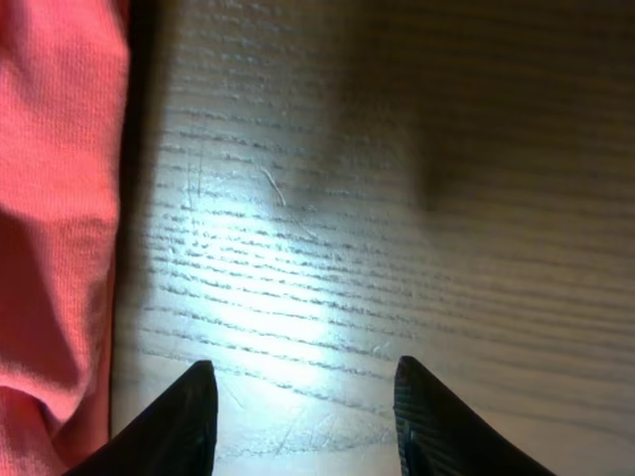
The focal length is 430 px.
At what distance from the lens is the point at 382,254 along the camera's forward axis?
0.423 ft

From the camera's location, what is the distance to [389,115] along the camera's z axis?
0.11 m

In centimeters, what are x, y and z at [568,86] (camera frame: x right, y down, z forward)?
(6.2, -3.8, 10.8)

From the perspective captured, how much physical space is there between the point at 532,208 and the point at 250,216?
80 mm

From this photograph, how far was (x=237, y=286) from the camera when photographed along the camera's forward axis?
136 mm

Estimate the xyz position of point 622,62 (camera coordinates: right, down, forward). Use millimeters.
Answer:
(73, -42, 105)

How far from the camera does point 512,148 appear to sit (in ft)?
0.38

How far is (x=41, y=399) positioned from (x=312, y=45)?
0.14m

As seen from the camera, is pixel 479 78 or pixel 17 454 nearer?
pixel 479 78

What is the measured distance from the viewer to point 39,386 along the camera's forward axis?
13.6cm

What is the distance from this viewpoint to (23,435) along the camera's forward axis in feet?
0.46

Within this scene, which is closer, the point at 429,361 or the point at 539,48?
the point at 539,48

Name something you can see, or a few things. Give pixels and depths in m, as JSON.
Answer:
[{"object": "wooden table", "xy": [479, 198], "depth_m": 0.120}]

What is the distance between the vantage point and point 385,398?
0.15m

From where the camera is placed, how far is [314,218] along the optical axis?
126 millimetres

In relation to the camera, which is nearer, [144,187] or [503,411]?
[144,187]
